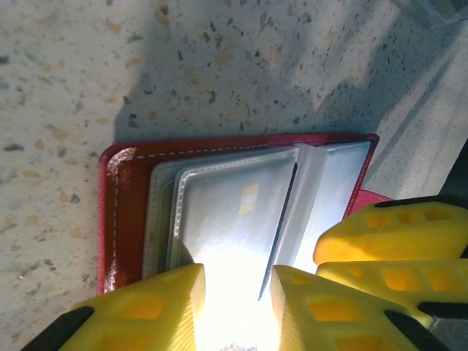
Does the raised pocket leaf at (307,197) lie closer than 2 cm to the tips of the claw? Yes or no?
=> no
